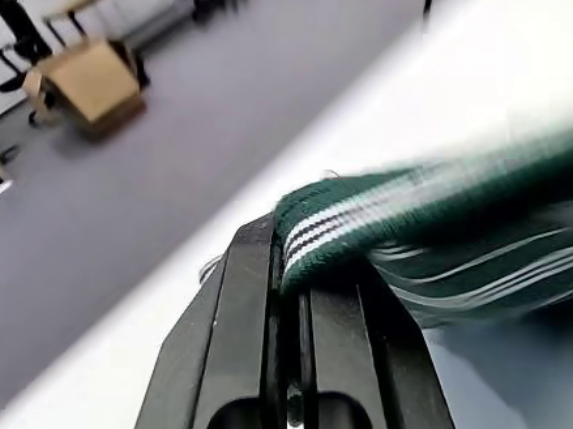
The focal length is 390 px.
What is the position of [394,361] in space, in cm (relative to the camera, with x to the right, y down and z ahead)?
(1.6, 2.2, 6.1)

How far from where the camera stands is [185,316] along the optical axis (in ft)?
0.218

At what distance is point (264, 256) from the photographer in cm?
7.3

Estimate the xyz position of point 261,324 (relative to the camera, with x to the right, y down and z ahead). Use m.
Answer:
(-0.004, 0.017, 0.063)

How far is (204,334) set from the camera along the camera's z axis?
0.063 meters

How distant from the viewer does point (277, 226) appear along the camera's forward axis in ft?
0.259

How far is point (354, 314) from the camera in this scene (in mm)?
63

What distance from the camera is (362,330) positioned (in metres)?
0.062

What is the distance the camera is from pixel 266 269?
0.070 metres

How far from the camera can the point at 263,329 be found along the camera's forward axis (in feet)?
0.203

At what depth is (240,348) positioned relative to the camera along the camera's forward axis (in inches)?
2.37
